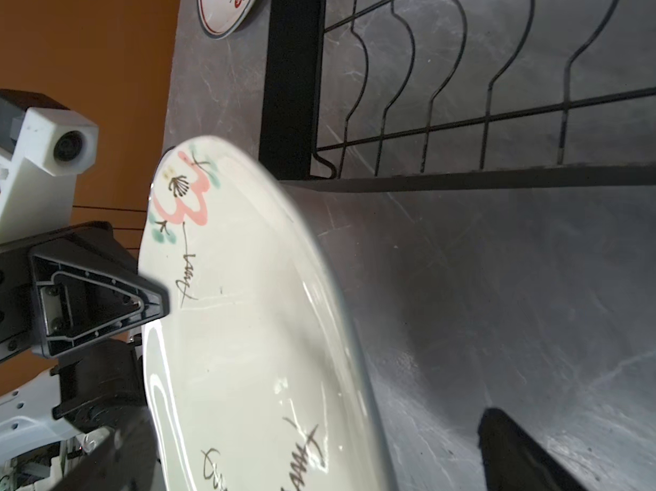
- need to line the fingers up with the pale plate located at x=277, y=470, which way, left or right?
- Left, as far as I can tell.
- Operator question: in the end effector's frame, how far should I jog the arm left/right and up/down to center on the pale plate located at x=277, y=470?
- It's 0.014 m to the left and 0.057 m down in the gripper's frame.
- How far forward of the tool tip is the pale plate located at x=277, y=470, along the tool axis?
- 0.023 m more.
